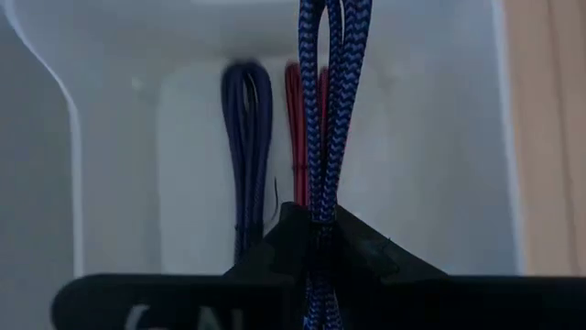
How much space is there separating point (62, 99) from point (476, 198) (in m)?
0.212

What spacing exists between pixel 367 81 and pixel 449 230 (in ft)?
0.282

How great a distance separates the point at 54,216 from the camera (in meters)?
0.141

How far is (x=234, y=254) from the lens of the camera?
0.458 ft

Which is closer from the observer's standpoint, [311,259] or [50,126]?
[311,259]

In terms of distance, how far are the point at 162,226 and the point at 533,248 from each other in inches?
7.29

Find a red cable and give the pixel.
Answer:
[298,129]

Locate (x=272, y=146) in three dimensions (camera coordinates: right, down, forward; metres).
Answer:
(-0.011, -0.011, 0.145)

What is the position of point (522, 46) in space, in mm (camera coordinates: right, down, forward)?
(120, -64, 155)

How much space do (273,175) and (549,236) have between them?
0.473 feet

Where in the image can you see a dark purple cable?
[248,148]

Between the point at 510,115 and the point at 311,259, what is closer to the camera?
the point at 311,259

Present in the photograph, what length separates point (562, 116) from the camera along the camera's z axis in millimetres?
153

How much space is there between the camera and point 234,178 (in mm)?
139

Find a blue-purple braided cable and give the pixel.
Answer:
(329, 110)

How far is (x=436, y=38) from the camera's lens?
154 mm

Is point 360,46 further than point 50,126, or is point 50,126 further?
point 50,126

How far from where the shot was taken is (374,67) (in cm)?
15.2

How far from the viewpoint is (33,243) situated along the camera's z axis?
0.140 metres

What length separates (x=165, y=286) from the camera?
34 millimetres
